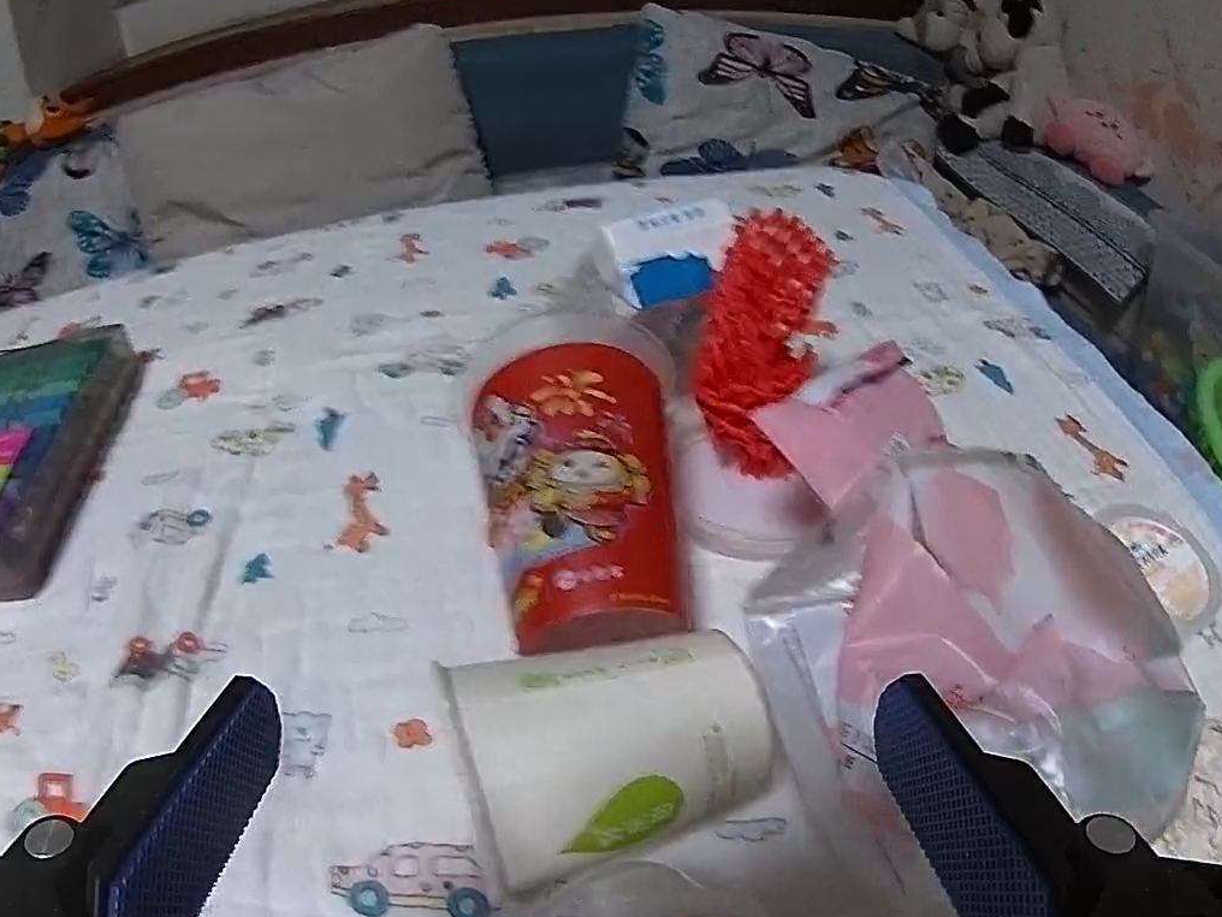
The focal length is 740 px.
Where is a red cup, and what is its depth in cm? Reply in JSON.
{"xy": [579, 485], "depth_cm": 23.6}
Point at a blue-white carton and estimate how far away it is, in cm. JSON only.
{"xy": [663, 256], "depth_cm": 29.9}
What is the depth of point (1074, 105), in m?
0.98
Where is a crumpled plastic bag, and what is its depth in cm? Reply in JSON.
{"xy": [992, 605], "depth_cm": 16.2}
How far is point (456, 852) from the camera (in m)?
0.21
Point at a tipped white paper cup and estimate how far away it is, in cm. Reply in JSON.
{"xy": [615, 768], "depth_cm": 17.4}
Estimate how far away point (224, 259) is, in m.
0.57
